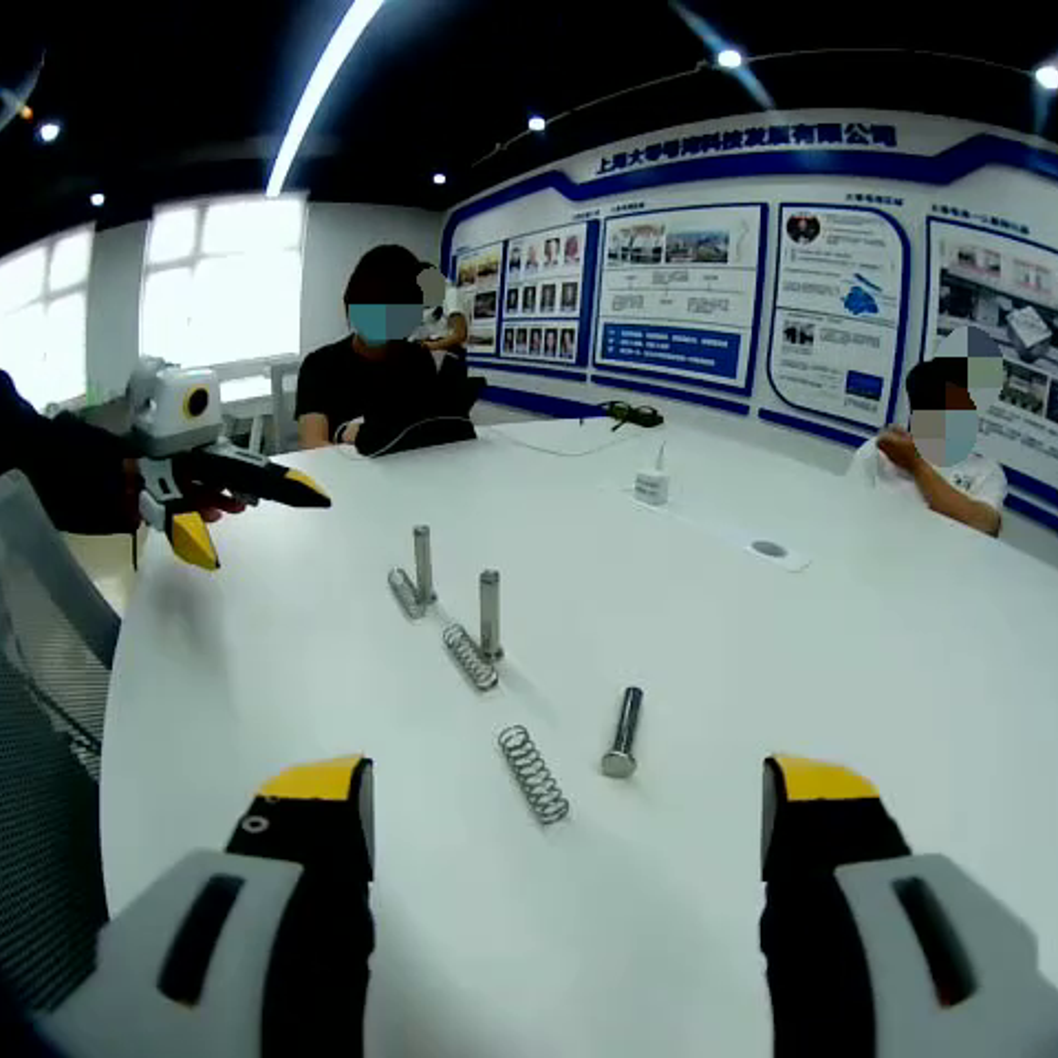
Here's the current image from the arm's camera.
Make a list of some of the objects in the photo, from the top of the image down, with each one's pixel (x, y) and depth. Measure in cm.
metal bolt: [490, 580], 25.7 cm
metal spring: [400, 583], 33.9 cm
metal spring: [457, 640], 28.2 cm
metal bolt: [618, 761], 20.0 cm
metal spring: [541, 792], 18.6 cm

